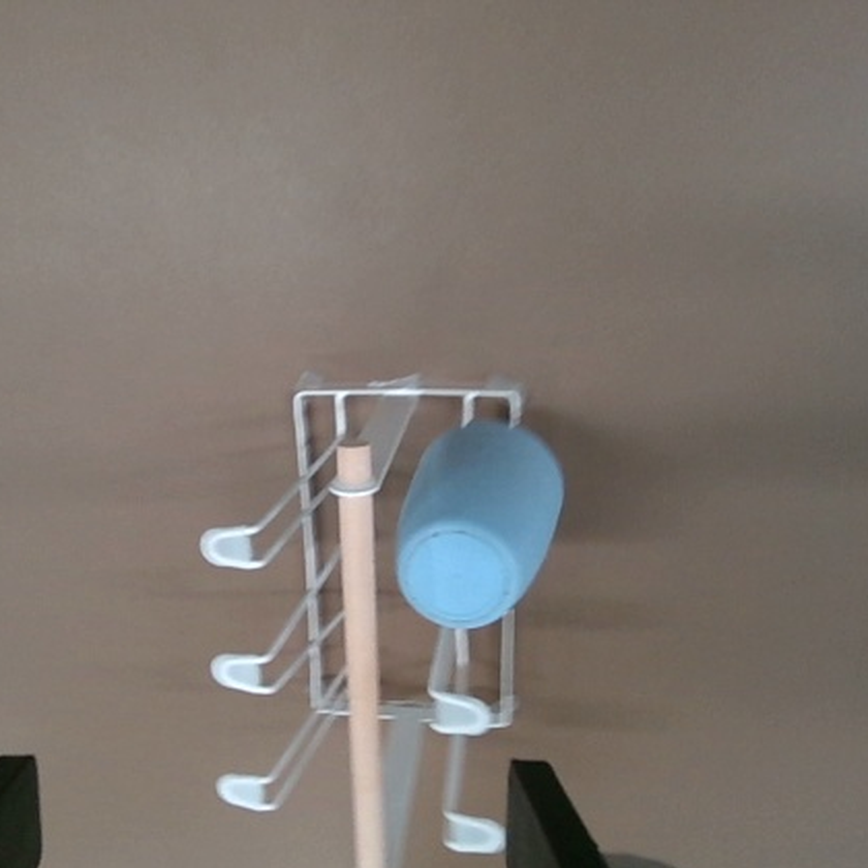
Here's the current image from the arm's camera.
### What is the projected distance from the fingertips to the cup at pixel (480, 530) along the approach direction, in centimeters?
17.2 cm

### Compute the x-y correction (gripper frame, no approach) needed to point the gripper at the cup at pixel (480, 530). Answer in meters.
0.075 m right, 0.037 m up

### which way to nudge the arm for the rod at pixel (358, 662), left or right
Right

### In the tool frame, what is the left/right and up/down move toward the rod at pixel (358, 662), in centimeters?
2.6 cm right, 2.2 cm down

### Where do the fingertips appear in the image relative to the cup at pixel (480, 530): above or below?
Below

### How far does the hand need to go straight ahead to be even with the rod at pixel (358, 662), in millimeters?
183 mm

